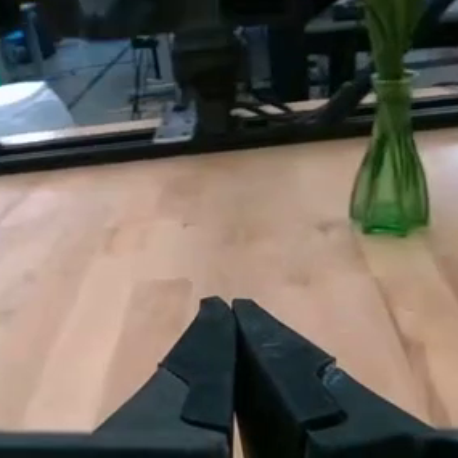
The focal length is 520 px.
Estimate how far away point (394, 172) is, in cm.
42.4
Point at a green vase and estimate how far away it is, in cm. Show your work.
Pixel: (391, 187)
Edge pixels: (388, 81), (388, 233)
Size in pixels = 233 - 81 = 152 px
True size: about 12.7 cm
Distance = focal length * true size / size in pixels = 520 * 12.7 / 152 = 43.4 cm
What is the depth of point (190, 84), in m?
0.647
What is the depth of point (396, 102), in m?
0.393
